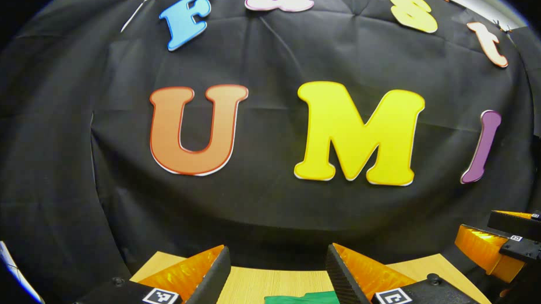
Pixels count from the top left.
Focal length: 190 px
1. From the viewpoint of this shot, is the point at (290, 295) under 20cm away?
Nope
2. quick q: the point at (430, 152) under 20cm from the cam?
Nope
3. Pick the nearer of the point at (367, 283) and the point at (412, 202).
point at (367, 283)
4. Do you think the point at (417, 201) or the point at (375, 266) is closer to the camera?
point at (375, 266)
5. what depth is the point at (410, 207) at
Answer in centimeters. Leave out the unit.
37.3
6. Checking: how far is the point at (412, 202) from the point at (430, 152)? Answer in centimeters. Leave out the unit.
15.9
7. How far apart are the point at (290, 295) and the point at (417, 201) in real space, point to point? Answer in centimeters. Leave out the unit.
43.9
